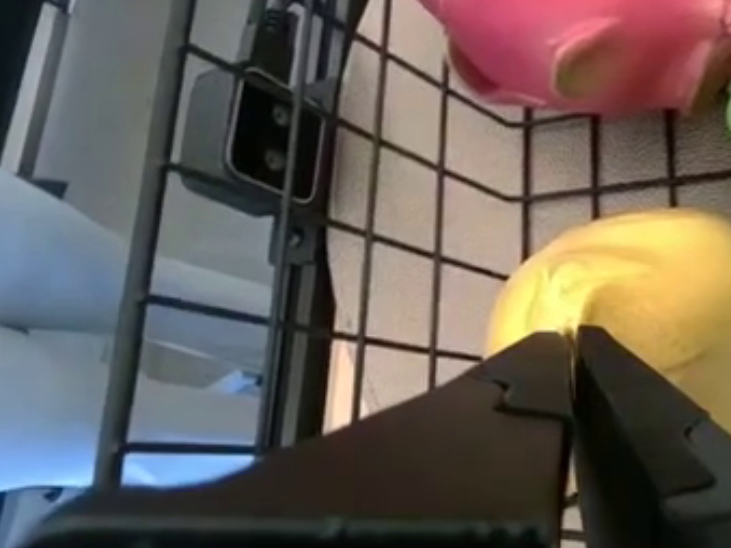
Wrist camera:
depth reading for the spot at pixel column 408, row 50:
10.9 inches
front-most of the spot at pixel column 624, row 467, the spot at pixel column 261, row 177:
The spot at pixel column 624, row 467
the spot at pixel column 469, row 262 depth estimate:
9.5 inches
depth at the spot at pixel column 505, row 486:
2.3 inches
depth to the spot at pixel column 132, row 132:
72.9 inches
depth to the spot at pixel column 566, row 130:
9.1 inches
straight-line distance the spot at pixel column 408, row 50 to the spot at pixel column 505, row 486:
9.6 inches
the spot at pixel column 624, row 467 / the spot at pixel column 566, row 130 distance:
7.2 inches
